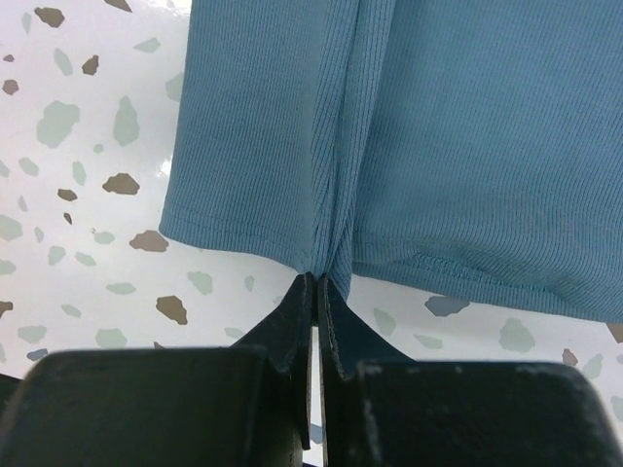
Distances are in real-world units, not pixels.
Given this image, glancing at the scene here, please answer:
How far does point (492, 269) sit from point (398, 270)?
41mm

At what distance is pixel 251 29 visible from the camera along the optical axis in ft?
0.501

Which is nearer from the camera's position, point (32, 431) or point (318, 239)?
point (32, 431)

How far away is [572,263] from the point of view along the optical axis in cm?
15.7

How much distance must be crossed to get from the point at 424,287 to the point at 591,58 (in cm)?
10.9

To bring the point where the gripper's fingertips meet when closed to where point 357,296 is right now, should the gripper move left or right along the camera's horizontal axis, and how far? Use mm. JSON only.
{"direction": "right", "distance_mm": 20}

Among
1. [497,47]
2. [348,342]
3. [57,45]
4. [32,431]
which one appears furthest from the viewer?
[57,45]

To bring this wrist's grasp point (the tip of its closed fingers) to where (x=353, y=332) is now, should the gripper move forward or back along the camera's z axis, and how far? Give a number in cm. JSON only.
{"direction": "back", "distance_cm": 6.0}

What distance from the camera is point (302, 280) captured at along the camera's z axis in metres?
0.135

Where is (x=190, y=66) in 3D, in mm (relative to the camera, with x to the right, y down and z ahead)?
(-53, -72, 157)

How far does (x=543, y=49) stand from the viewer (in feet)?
0.469

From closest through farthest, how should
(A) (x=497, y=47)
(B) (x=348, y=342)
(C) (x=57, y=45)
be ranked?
(B) (x=348, y=342), (A) (x=497, y=47), (C) (x=57, y=45)

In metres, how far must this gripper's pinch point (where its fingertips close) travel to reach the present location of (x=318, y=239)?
0.018

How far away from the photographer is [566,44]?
14.2cm

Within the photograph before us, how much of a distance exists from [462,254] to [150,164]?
0.149 metres

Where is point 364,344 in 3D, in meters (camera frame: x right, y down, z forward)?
(0.010, 0.022, 0.081)

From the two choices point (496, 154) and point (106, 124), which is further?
point (106, 124)

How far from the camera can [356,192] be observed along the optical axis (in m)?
0.158

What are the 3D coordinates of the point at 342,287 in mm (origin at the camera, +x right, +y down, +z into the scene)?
(10, 20, 160)

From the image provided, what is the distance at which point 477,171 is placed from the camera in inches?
6.14

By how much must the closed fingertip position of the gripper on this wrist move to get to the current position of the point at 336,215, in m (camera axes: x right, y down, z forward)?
(0.008, -0.028, 0.005)

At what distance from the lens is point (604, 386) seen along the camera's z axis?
18.4cm

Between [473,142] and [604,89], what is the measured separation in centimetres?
5.1

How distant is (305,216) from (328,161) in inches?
0.97

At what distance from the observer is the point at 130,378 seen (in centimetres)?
3.3

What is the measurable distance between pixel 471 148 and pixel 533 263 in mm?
55
